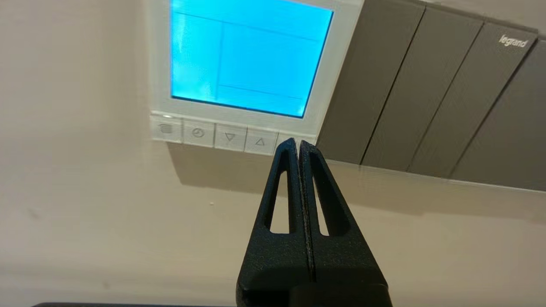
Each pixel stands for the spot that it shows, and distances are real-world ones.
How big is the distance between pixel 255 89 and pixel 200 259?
15.7 cm

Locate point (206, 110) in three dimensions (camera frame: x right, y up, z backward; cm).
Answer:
(-3.2, 2.0, -13.6)

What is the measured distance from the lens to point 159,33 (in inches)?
4.57

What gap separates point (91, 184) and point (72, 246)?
7.1 cm

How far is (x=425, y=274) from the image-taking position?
0.826 feet

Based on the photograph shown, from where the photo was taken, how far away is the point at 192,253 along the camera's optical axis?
0.727ft

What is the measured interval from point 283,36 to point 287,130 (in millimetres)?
45

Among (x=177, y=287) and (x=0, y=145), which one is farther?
(x=177, y=287)

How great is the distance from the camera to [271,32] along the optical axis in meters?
0.12

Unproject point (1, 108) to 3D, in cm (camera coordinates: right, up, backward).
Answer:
(-14.1, 2.3, -14.6)

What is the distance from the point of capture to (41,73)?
0.14 m

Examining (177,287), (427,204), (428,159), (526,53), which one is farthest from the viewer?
(177,287)

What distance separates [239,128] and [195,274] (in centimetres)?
15.8

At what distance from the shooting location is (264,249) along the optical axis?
0.260ft

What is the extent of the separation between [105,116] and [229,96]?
7.3cm

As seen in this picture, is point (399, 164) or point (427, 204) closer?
point (399, 164)

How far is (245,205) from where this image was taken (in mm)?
195

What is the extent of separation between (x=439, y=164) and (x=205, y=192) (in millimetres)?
145

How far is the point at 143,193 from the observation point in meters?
0.18

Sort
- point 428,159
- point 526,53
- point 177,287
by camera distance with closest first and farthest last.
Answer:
point 526,53, point 428,159, point 177,287

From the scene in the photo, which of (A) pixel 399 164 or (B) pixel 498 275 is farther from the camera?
(B) pixel 498 275

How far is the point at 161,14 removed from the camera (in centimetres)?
11.2

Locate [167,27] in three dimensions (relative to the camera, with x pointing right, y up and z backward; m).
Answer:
(-0.043, 0.051, -0.115)
